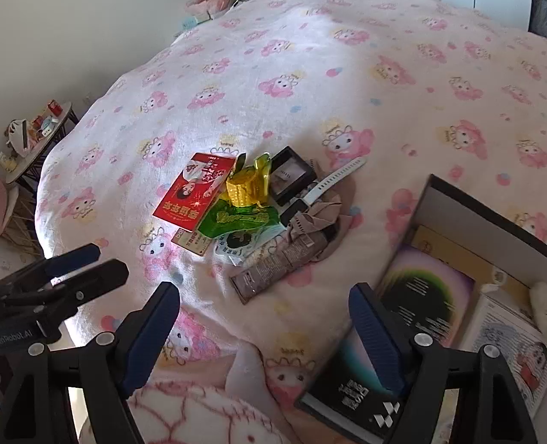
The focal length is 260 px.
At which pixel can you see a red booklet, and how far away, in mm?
[194,191], 399 mm

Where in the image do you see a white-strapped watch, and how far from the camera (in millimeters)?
(329, 182), 356 millimeters

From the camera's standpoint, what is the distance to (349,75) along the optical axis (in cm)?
42.7

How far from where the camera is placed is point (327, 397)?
0.673ft

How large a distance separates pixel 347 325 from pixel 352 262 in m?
0.076

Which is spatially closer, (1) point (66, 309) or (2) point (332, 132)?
(1) point (66, 309)

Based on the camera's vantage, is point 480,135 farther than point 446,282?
Yes

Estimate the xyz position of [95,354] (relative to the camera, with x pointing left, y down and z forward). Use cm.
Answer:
(5.7, 4.4, 6.3)

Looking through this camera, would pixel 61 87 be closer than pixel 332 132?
No

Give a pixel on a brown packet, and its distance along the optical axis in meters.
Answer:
(267, 270), 0.324 meters

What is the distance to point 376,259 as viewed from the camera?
0.984ft

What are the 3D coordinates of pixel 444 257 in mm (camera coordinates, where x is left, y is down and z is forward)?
(-202, 43, 263)

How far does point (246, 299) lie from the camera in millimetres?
308

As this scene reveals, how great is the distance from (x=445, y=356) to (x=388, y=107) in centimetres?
42.2

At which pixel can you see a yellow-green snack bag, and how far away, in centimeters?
(244, 200), 36.9 centimeters

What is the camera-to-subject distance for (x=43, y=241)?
36.4 cm

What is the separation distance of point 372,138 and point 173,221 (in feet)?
1.078

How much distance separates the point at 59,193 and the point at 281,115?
511 mm

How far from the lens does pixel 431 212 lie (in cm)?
26.2

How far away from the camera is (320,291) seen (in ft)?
0.968

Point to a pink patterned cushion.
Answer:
(199, 431)

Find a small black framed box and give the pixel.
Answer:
(291,174)

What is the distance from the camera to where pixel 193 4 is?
61.11 inches
